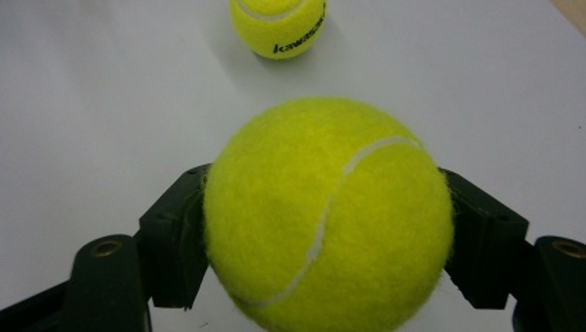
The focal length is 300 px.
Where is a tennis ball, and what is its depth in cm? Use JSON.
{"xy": [328, 204], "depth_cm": 6.2}
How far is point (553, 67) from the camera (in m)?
0.249
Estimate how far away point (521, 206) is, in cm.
21.7
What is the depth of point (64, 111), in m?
0.212
